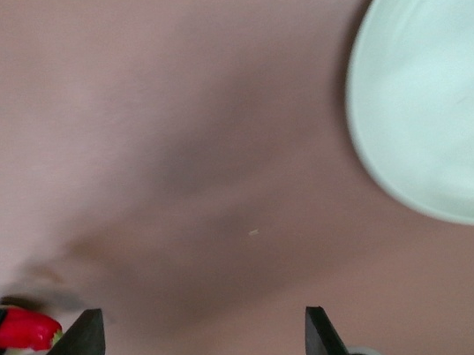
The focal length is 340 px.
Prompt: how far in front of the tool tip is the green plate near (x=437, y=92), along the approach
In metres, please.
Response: 0.091 metres

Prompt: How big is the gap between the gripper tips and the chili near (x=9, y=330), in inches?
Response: 13.7 inches

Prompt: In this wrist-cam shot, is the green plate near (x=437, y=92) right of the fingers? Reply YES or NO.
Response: YES

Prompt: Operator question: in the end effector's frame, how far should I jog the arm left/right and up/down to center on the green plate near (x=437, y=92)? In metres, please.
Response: right by 0.162 metres; up by 0.119 metres

